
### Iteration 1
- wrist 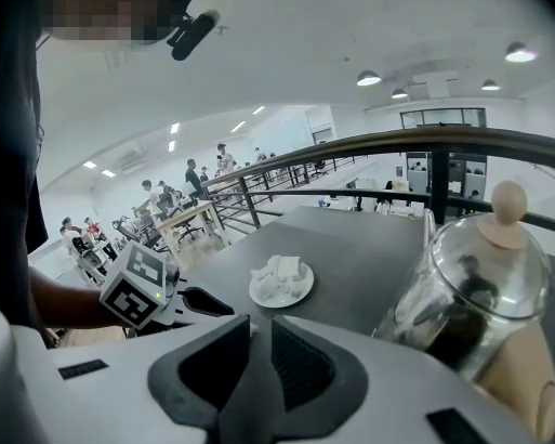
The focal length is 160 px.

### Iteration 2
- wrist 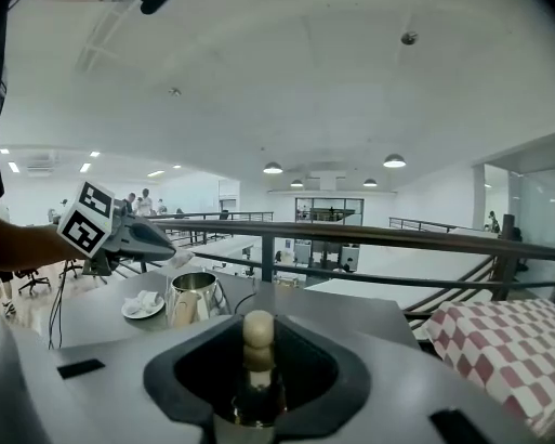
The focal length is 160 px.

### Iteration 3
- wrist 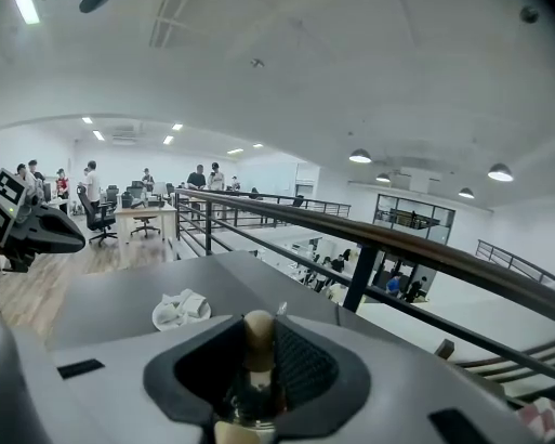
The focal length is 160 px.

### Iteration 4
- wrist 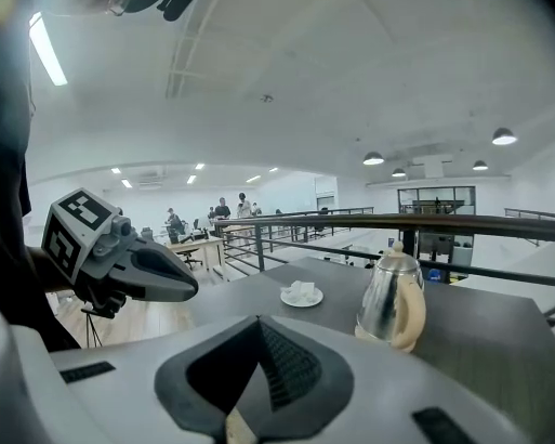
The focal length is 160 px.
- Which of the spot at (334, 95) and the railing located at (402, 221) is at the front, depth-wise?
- The railing located at (402, 221)
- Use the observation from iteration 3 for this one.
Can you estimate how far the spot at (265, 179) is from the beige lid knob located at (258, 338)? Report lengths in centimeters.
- Approx. 588 cm
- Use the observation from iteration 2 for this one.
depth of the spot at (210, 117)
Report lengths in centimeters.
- Approx. 310 cm
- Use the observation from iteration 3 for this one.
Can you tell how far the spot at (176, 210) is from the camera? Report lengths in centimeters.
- Approx. 214 cm
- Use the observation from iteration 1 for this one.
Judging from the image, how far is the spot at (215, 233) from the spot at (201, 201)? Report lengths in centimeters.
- Approx. 80 cm
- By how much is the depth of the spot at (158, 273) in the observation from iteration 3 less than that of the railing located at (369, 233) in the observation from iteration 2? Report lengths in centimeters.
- 16 cm
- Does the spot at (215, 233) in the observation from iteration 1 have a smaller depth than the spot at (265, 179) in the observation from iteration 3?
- Yes
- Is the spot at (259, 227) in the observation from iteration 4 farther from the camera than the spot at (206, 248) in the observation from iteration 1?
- No
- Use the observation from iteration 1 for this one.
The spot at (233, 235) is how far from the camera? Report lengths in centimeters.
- Approx. 251 cm
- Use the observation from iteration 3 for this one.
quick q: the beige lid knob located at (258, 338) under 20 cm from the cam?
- Yes
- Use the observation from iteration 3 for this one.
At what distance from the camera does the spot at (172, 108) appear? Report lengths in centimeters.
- Approx. 235 cm
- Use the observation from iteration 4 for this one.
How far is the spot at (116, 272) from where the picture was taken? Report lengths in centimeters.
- Approx. 12 cm
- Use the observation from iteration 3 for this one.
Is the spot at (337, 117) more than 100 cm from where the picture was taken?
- Yes
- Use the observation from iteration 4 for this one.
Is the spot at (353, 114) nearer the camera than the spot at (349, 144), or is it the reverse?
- The spot at (353, 114)
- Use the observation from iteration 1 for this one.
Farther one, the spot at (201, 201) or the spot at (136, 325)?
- The spot at (201, 201)
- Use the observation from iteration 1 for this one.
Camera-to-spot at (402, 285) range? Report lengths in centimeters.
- Approx. 27 cm
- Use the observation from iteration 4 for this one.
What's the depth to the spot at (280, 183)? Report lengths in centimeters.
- Approx. 600 cm
